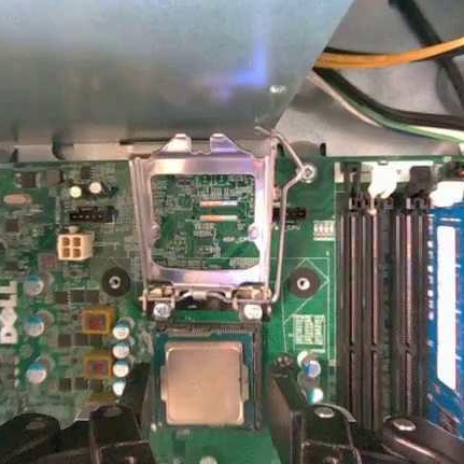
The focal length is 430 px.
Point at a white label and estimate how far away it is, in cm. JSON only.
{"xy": [447, 285], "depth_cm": 14.1}
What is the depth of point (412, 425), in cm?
10.8
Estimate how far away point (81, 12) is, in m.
0.060
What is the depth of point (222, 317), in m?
0.169
